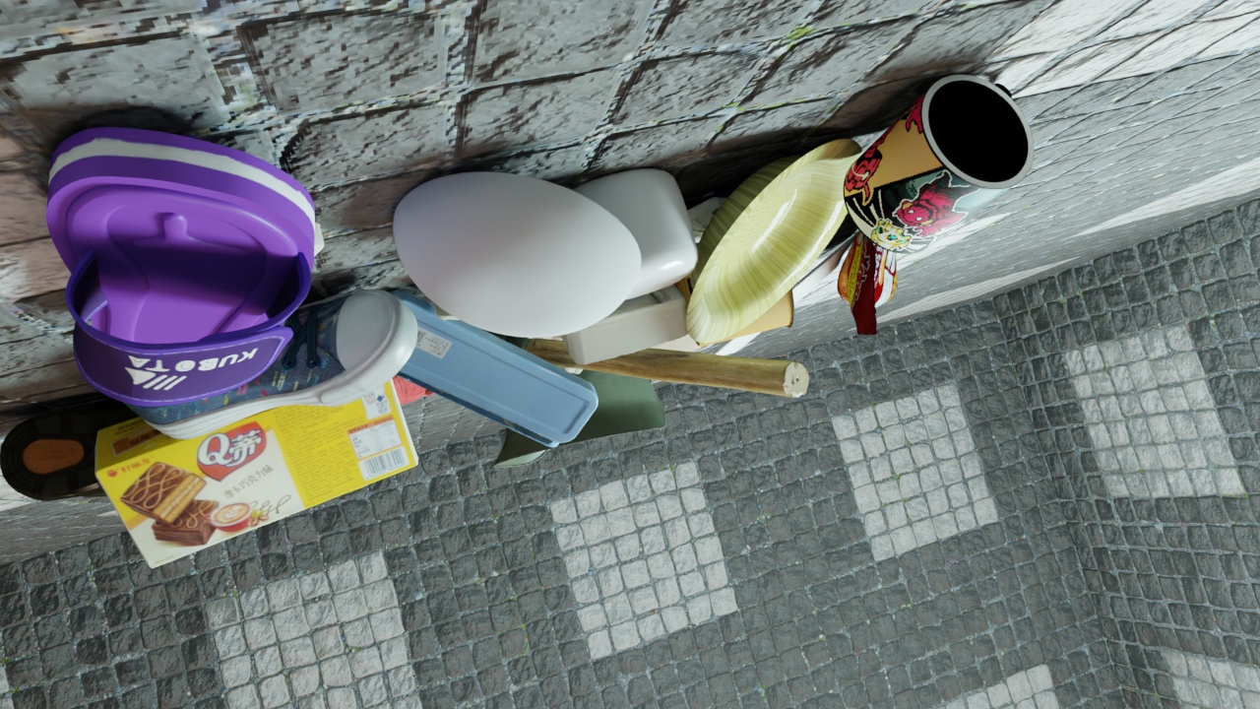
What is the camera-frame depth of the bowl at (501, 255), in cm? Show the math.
Opposite edges: (392, 233), (640, 271)
Real size across the view ≈ 14.9 cm
Size in the image = √((640 − 392)² + (271 − 233)²) = 251 px
Focal length ≈ 900 px
Distance = focal length × real size / size in the image = 900 × 14.9 / 251 = 53.4 cm
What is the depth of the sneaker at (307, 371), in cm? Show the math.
Opposite edges: (163, 432), (411, 310)
Real size across the view ≈ 19.9 cm
Size in the image = √((411 − 163)² + (432 − 310)²) = 276 px
Distance = focal length × real size / size in the image = 900 × 19.9 / 276 = 64.9 cm
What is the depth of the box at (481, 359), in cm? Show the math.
Opposite edges: (391, 292), (598, 397)
Real size across the view ≈ 20.0 cm
Size in the image = √((598 − 391)² + (397 − 292)²) = 232 px
Distance = focal length × real size / size in the image = 900 × 20.0 / 232 = 77.6 cm
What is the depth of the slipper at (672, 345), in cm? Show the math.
Opposite edges: (523, 348), (697, 345)
Real size across the view ≈ 17.7 cm
Size in the image = √((697 − 523)² + (348 − 345)²) = 174 px
Distance = focal length × real size / size in the image = 900 × 17.7 / 174 = 91.6 cm
